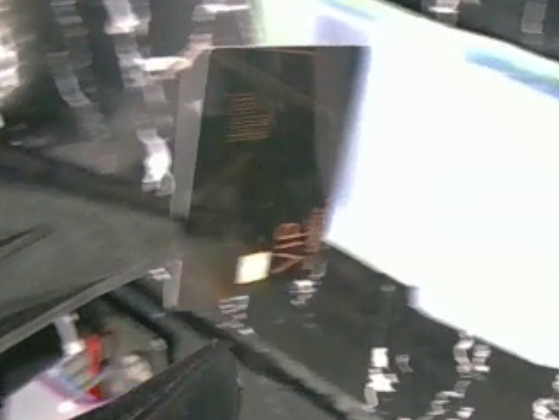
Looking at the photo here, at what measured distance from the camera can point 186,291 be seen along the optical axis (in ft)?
0.782

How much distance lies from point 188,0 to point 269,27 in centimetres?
4.0

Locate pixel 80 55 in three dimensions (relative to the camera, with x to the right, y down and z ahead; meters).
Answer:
(-0.086, -0.068, 0.368)

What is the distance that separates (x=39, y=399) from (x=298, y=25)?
43.2 cm

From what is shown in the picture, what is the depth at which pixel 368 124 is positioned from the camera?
26.5 cm

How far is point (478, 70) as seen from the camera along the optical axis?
225 mm

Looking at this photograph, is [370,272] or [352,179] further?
[370,272]

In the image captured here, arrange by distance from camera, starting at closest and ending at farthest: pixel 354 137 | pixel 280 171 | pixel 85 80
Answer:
1. pixel 280 171
2. pixel 354 137
3. pixel 85 80

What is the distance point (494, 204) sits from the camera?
0.791 ft

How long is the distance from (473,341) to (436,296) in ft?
0.077

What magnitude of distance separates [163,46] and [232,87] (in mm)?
120

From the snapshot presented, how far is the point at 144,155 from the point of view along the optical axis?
37.3 cm

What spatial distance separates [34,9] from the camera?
1.229ft

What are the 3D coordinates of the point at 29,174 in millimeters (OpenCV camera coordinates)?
(-62, -9, 211)

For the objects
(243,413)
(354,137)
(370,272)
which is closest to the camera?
(354,137)

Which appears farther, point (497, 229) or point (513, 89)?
point (497, 229)

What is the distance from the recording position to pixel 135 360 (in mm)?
489

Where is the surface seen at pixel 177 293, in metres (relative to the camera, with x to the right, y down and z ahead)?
(-0.029, 0.025, 0.237)

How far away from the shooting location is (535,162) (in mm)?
225

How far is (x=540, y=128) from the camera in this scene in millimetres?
218

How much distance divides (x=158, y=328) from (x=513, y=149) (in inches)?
10.95

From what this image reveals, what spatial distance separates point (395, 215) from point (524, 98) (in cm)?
7.3

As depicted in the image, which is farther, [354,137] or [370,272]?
[370,272]
